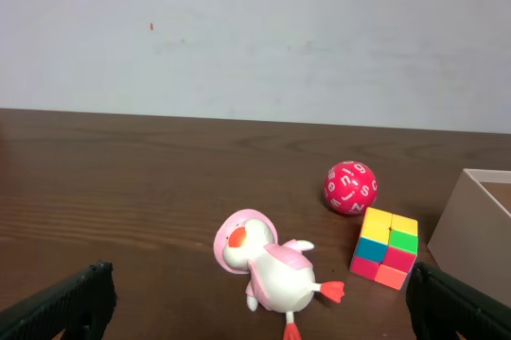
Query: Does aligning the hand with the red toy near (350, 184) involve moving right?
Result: yes
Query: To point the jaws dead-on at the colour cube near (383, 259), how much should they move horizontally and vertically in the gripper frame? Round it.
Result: right: 12 centimeters, down: 12 centimeters
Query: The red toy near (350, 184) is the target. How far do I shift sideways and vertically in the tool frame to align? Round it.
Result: right: 10 centimeters, down: 9 centimeters
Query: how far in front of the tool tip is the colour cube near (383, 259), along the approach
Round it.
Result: 14 centimeters
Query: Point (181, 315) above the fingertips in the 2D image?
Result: no
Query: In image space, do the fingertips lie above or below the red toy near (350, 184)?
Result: below
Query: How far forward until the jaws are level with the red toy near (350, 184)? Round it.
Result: 23 centimeters
